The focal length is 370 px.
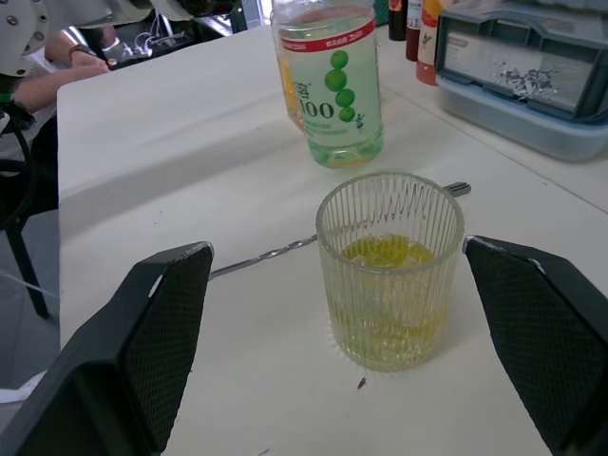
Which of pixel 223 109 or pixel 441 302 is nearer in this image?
pixel 441 302

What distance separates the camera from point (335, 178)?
0.343m

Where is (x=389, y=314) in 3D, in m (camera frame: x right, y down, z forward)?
(0.039, 0.041, 0.171)

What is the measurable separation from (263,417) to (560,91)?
33.1 centimetres

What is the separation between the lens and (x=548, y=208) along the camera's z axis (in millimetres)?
286

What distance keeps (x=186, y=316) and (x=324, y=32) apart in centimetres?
25.0

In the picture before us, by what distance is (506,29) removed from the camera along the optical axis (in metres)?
0.316

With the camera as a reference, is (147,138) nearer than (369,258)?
No

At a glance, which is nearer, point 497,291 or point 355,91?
point 497,291

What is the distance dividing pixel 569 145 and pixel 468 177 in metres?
0.082

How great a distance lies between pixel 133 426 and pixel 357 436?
157mm

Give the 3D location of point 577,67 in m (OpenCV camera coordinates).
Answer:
(0.211, -0.122, 0.285)

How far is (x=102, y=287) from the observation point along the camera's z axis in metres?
0.279

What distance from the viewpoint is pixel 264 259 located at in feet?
0.921

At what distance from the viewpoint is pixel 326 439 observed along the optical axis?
0.190 meters

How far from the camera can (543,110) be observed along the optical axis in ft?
1.033

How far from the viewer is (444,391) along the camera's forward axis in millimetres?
200

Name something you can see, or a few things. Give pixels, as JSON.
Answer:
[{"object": "glass", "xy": [389, 270]}]
